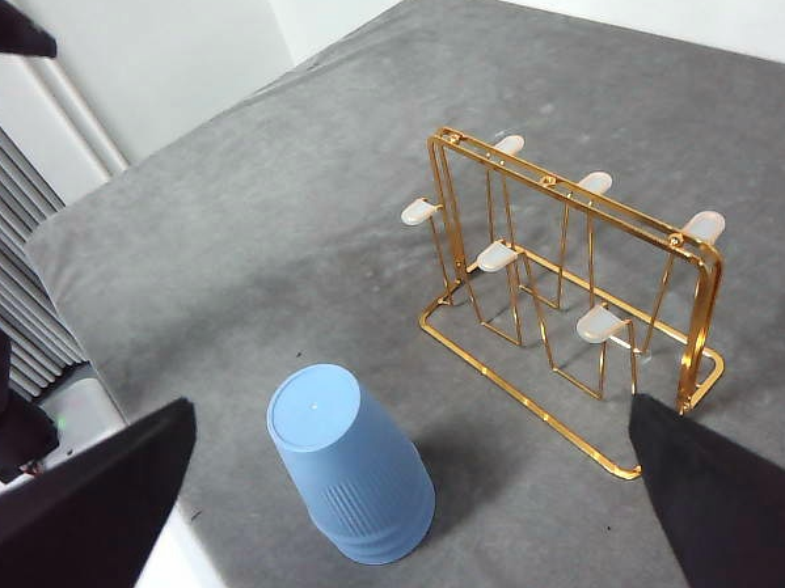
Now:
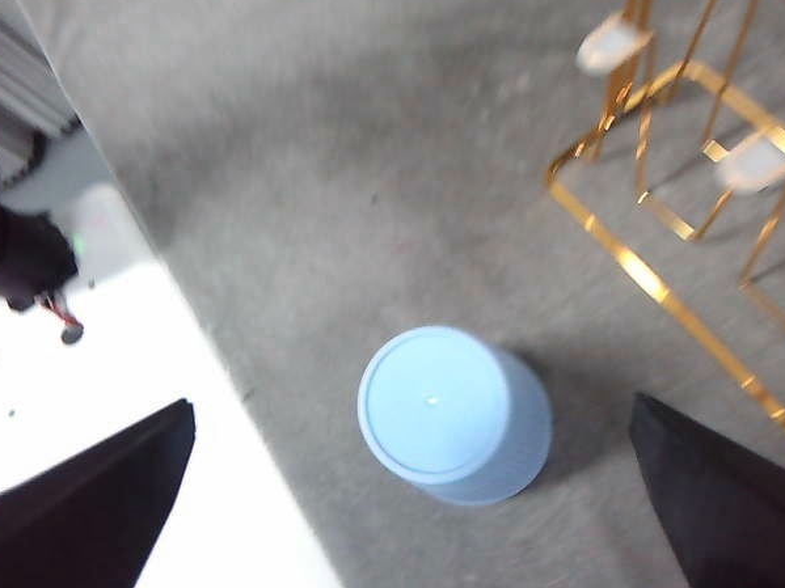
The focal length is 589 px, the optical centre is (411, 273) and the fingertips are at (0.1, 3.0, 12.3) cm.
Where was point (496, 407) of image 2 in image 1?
[352, 402]
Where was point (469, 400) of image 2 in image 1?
[336, 401]
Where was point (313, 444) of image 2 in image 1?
[248, 546]
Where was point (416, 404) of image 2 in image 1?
[306, 409]
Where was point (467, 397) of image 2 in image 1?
[335, 400]
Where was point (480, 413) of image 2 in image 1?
[342, 407]
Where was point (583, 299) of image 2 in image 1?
[452, 397]
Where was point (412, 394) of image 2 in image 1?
[304, 404]
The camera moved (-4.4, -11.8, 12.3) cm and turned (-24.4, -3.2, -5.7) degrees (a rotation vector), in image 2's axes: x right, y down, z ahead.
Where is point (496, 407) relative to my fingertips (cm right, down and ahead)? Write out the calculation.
Same point in image 1: (352, 402)
Lens distortion: small
Without the rotation = (352, 402) rotated by (24.4, 3.2, 5.7) degrees = (386, 143)
Disparity in y = 143 - 407 = -264 px
Pixels from centre = 143 - 273 = -130 px
Depth = (focal length * move down - pixels from centre * move ahead) / disparity = (589 * (-11.8) - (-130) * 12.3) / (-264) = (-6950.2 - (-1599)) / (-264) = -5351.2 / (-264) = 20.3 cm
Right of the camera = (x - centre x) * depth / focal length = (496 - 411) * 20.3 / 589 = 2.9 cm
Down from the camera = (y - centre y) * depth / focal length = (407 - 273) * 20.3 / 589 = 4.6 cm
Offset = (right, down, depth) - fingertips = (2.9, 4.6, 20.3) - (0.1, 3.0, 12.3) = (2.8, 1.6, 8.0) cm
If I closed now, would that point be between the fingertips? no
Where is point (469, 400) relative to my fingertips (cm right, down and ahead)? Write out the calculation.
Same point in image 1: (336, 401)
Lens distortion: small
Without the rotation = (336, 401) rotated by (24.4, 3.2, 5.7) degrees = (370, 140)
Disparity in y = 140 - 400 = -260 px
Pixels from centre = 140 - 273 = -133 px
Depth = (focal length * move down - pixels from centre * move ahead) / disparity = (589 * (-11.8) - (-133) * 12.3) / (-260) = (-6950.2 - (-1635.9)) / (-260) = -5314.3 / (-260) = 20.4 cm
Right of the camera = (x - centre x) * depth / focal length = (469 - 411) * 20.4 / 589 = 2.0 cm
Down from the camera = (y - centre y) * depth / focal length = (400 - 273) * 20.4 / 589 = 4.4 cm
Offset = (right, down, depth) - fingertips = (2.0, 4.4, 20.4) - (0.1, 3.0, 12.3) = (1.9, 1.4, 8.1) cm
If I closed now, would that point be between the fingertips? no
